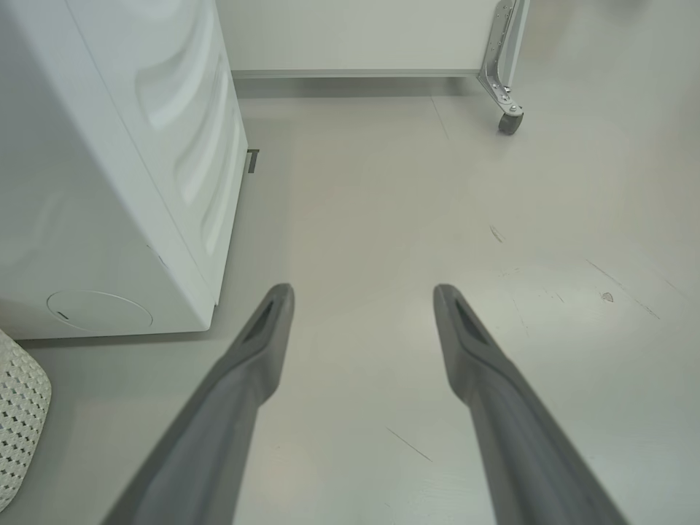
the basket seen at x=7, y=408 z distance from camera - 12.9 inches
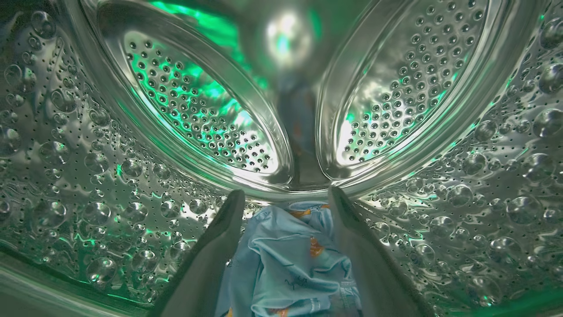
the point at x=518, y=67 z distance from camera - 7.8 inches
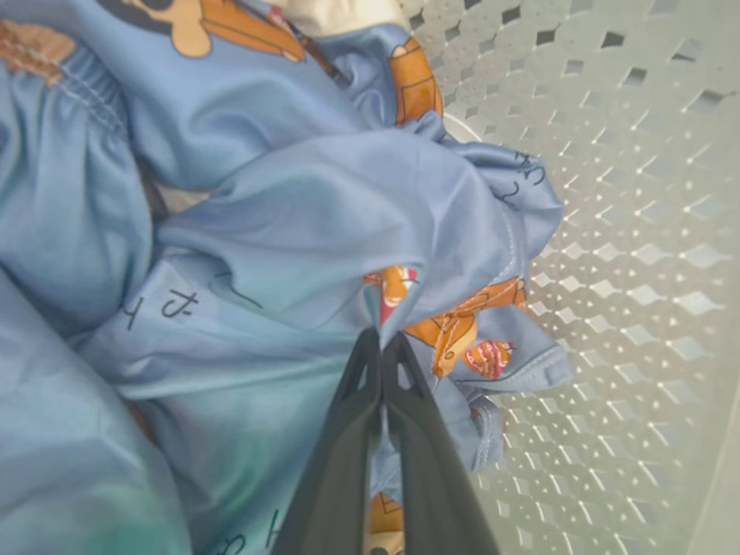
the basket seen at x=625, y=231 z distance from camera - 4.4 inches
